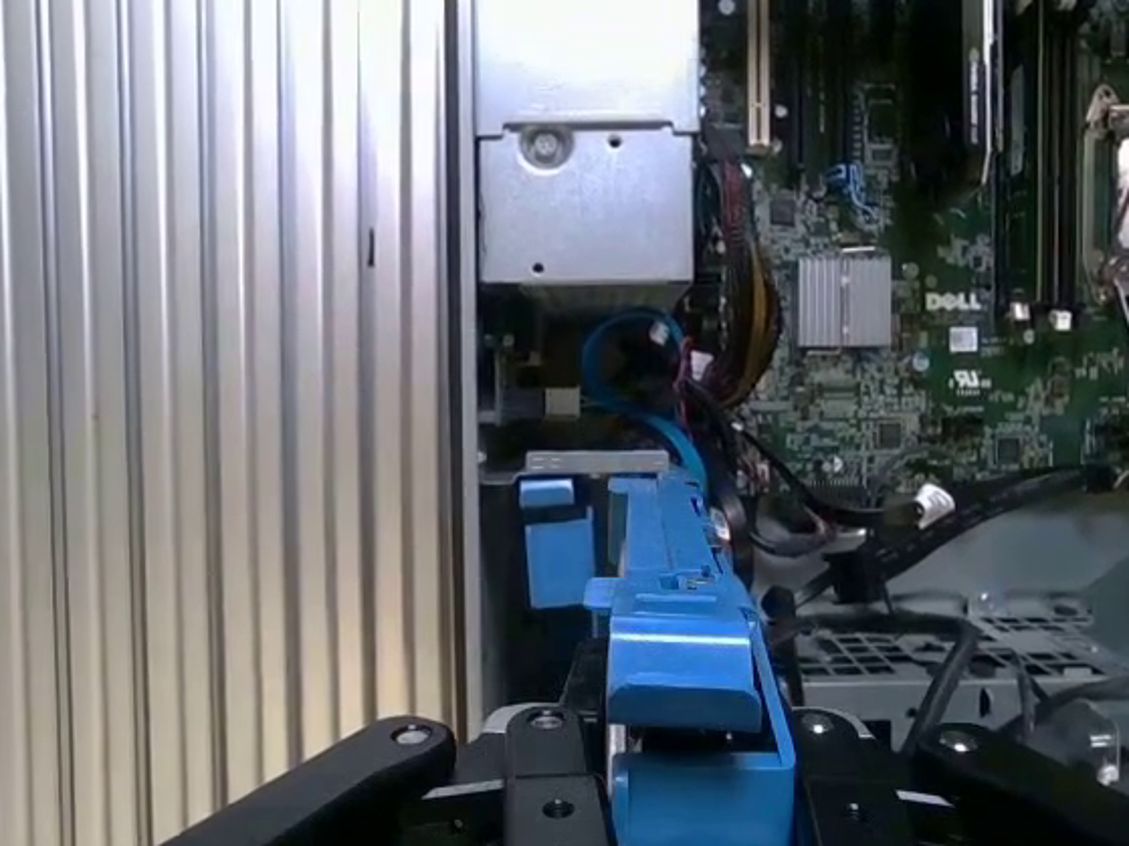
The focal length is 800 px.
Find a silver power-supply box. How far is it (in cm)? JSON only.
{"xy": [584, 13], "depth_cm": 22.9}
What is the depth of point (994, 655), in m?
0.334
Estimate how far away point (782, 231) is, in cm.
37.4
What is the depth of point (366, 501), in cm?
39.9
